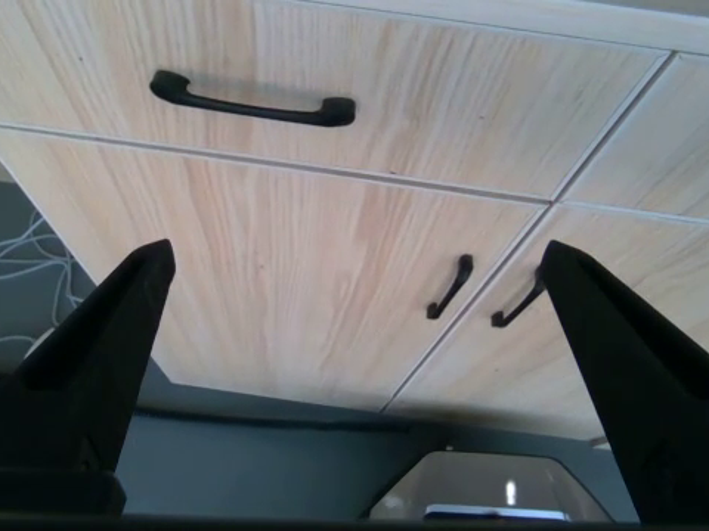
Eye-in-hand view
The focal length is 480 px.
**Please determine how far apart the spot at pixel (254, 329) and the drawer fronts at (296, 252) are.**
9.0 inches

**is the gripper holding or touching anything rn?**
No, there's nothing between the fingers and it doesn't look to be touching anything.

**Is the distance from the camera to the spot at pixel (536, 103) smaller than the distance from the camera to the drawer fronts at (296, 252)? Return a boolean.**
true

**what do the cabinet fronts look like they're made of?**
light wood or wood-look board

**camera distance: the spot at pixel (139, 176) less than the spot at pixel (254, 329)? Return a boolean.**
true

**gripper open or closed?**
open, fingers wide apart

